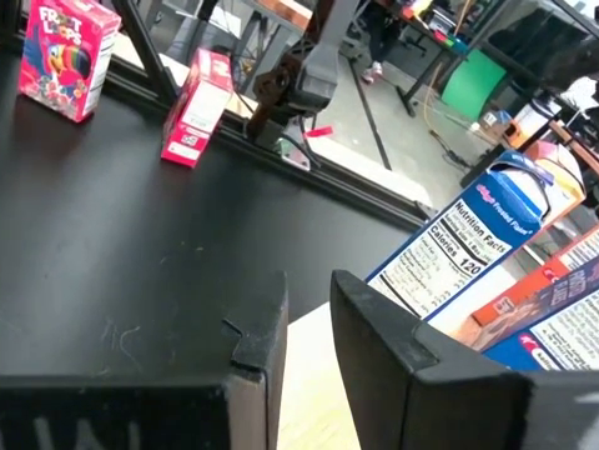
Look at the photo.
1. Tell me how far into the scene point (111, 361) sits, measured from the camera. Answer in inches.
It's roughly 11.9in from the lens.
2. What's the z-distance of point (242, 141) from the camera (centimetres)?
Roughly 59.3cm.
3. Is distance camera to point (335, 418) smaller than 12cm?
No
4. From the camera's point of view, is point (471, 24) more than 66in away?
Yes
